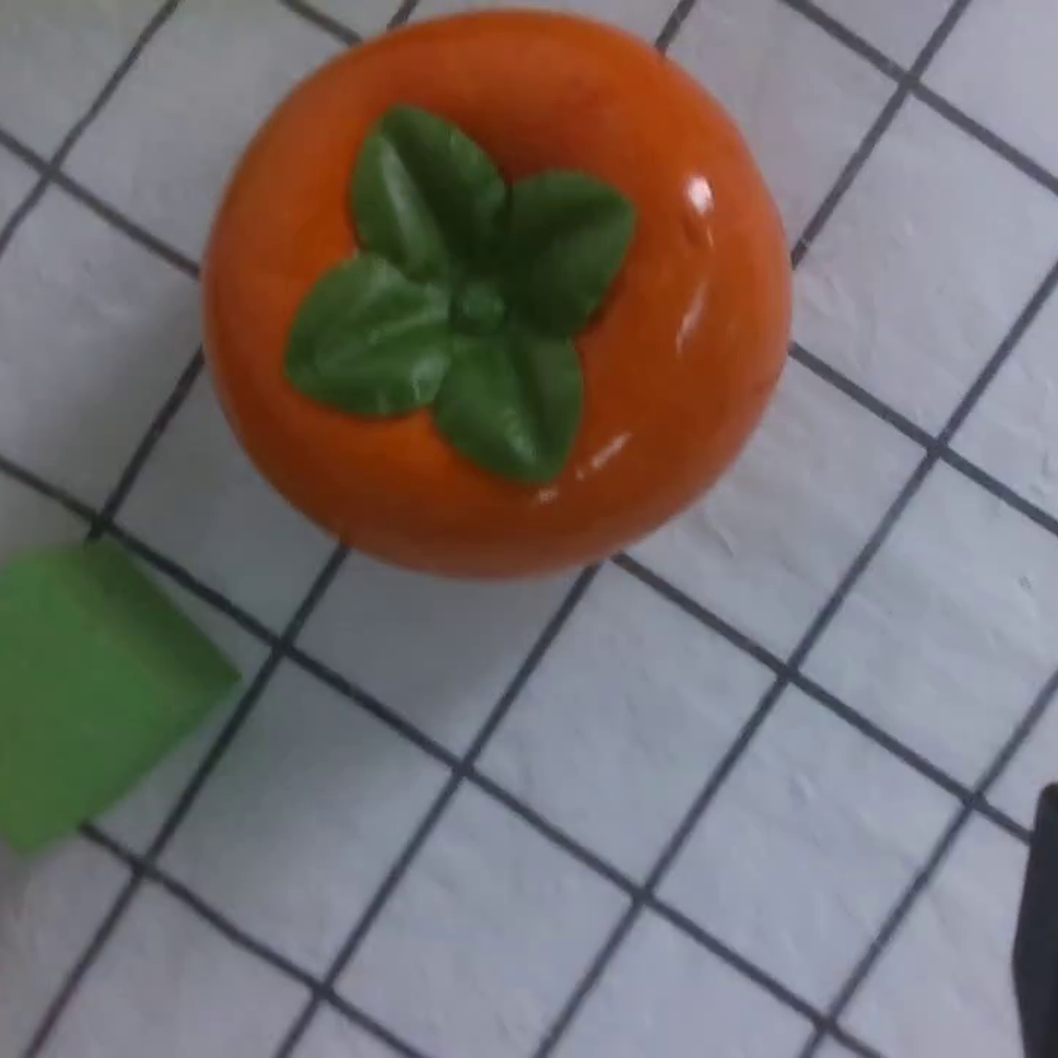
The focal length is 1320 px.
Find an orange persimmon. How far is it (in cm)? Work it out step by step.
Pixel: (566, 97)
Opposite edges: (204, 293), (788, 293)
Size in pixels = 788 - 204 = 584 px
Real size ≈ 8.5 cm
Distance from the camera = focal length · real size / size in pixels = 1320 · 8.5 / 584 = 19.2 cm
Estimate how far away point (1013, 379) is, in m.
0.244
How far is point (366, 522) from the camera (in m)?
0.192
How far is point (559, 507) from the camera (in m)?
0.190
